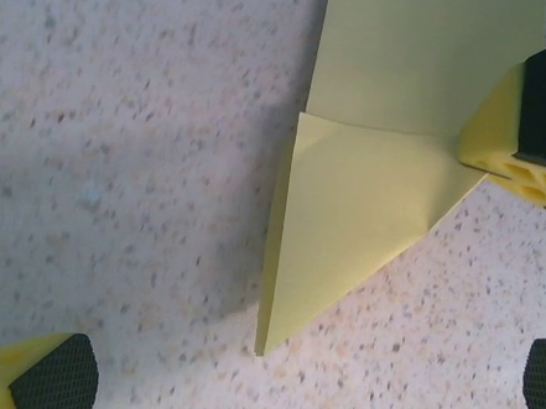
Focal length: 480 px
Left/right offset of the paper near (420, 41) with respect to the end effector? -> 0.060 metres right
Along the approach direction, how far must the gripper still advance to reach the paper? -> 0.206 metres
